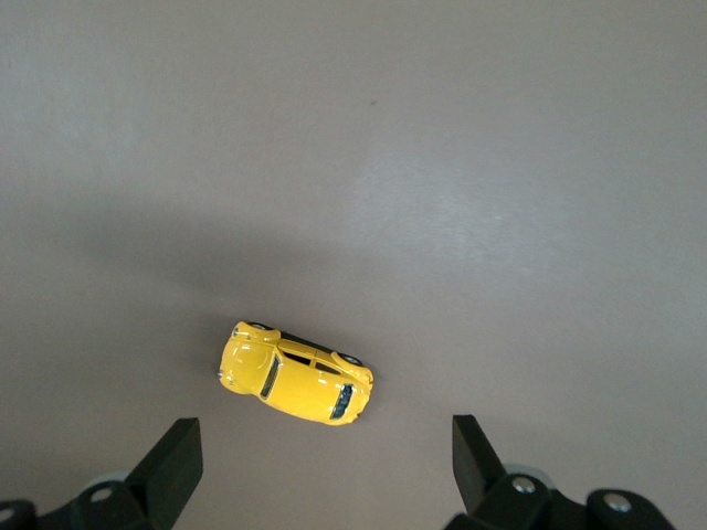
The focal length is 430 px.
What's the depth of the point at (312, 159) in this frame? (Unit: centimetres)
It's about 30 centimetres away.
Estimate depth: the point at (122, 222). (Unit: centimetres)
Estimated at 30 centimetres.
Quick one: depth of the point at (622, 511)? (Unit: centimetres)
Estimated at 9 centimetres.
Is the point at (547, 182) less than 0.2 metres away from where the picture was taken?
nope
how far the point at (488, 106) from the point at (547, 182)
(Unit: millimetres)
Just about 67 millimetres.
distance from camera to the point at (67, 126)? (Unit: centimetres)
I'd estimate 29 centimetres.
